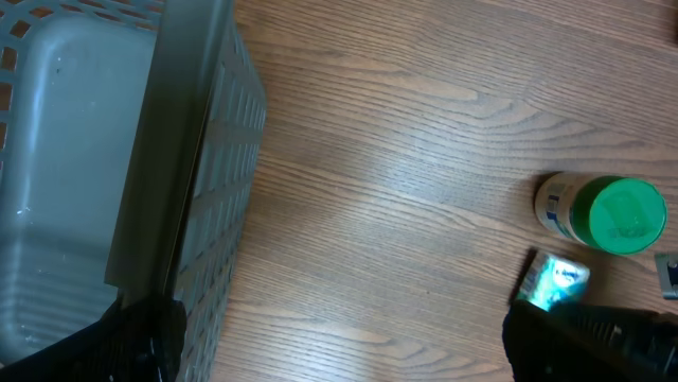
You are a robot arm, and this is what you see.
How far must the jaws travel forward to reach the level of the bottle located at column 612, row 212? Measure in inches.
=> Something like 7 in.
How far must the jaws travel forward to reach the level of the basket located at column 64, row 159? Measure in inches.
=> Something like 10 in.
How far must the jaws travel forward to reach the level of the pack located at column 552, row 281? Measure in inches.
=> Something like 8 in.
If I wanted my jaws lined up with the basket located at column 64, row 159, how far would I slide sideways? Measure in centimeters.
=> 29 cm left, approximately.
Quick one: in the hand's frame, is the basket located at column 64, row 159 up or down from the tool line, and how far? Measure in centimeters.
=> It's 5 cm down.
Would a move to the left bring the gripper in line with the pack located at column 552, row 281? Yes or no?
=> No
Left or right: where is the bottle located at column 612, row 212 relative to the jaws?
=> right
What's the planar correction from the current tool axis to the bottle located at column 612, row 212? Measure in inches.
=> It's 9 in right and 3 in down.
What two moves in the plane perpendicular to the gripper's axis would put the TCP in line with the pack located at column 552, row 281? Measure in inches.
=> Go 9 in right and 7 in down.
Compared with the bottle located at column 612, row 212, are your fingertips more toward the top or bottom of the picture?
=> The fingertips are nearer the bottom of the picture than the bottle located at column 612, row 212.
